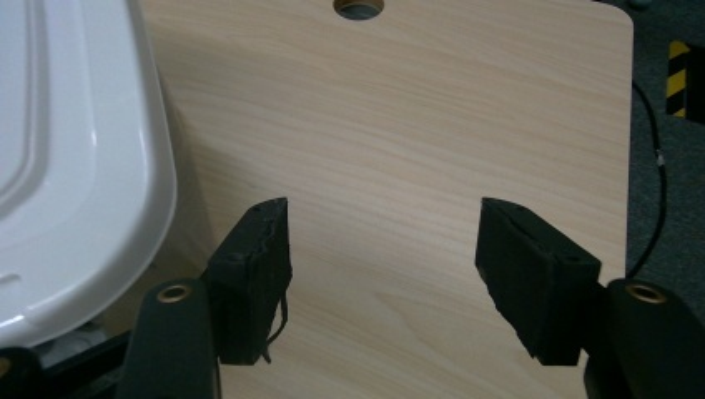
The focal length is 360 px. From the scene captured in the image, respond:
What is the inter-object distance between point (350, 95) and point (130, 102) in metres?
0.20

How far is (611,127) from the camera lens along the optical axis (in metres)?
0.28

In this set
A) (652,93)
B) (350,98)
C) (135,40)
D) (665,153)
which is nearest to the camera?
(135,40)

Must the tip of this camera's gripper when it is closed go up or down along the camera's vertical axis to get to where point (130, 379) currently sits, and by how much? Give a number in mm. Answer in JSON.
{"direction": "down", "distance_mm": 18}

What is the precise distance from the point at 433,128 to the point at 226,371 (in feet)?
0.71

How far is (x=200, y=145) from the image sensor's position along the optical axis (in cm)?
27.4

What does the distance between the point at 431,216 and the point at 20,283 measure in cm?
20.8

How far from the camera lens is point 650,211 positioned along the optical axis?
3.067 ft

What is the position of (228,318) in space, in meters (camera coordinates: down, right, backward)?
(0.023, -0.024, -0.071)

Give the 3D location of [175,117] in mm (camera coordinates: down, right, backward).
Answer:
(-65, -139, -283)

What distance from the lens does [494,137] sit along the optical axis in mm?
277

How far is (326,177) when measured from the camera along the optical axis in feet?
0.86

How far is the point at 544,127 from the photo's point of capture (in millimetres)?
281

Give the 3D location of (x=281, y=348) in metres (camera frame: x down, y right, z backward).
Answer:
(0.087, -0.041, -0.209)

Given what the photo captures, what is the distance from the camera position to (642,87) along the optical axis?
1.13 metres

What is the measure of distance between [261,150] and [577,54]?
0.29 meters

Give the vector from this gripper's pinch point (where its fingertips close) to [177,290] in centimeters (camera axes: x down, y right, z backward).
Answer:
(1.0, -4.1, 4.5)

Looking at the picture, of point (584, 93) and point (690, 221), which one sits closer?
point (584, 93)

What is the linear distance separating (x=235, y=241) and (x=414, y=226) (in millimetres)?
179

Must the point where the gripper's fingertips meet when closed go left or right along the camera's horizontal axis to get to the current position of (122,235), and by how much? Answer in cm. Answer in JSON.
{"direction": "left", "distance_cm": 7.2}

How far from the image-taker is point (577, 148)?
0.27m

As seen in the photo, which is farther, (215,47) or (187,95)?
(215,47)

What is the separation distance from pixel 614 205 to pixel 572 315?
22.9 centimetres

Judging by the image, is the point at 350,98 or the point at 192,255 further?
the point at 350,98

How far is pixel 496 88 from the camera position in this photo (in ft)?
0.98

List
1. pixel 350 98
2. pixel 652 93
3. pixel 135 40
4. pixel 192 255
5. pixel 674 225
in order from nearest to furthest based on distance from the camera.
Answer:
pixel 135 40
pixel 192 255
pixel 350 98
pixel 674 225
pixel 652 93

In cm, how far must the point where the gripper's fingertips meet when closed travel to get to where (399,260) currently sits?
12.7
